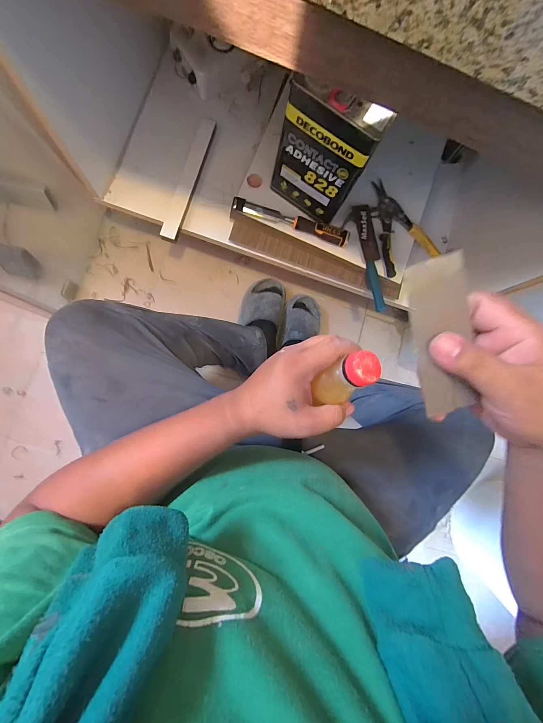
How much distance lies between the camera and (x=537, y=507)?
0.240 m

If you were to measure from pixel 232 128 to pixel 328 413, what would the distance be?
80.3 centimetres

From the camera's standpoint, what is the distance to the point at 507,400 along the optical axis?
0.187m

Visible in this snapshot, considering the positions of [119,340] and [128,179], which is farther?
[128,179]

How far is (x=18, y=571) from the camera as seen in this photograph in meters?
0.213

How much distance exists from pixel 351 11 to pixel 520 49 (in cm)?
13.0

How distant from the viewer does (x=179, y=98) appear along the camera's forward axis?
2.326ft

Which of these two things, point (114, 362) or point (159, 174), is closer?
point (114, 362)

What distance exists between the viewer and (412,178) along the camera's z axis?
81.0 cm

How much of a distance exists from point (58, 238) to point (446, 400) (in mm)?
979

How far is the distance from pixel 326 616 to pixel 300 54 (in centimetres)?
49.4

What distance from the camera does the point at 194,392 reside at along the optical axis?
467mm

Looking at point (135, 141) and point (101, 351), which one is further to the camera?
point (135, 141)

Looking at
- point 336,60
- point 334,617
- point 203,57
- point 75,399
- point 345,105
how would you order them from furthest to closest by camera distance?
1. point 203,57
2. point 345,105
3. point 75,399
4. point 336,60
5. point 334,617

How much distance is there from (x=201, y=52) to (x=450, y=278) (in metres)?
0.846

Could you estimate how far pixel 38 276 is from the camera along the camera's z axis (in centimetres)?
79.7

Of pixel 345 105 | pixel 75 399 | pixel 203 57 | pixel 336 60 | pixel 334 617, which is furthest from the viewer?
pixel 203 57

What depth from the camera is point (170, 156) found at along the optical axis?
70.1 centimetres

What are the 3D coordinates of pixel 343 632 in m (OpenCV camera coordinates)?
(0.049, 0.185, 0.200)

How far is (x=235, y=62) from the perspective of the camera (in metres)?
0.699

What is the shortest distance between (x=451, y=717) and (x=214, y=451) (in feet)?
0.740

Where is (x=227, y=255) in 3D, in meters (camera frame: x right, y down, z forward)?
(-0.126, -0.303, 0.842)

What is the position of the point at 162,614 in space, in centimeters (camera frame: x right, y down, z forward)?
(-5.7, 13.2, 15.3)
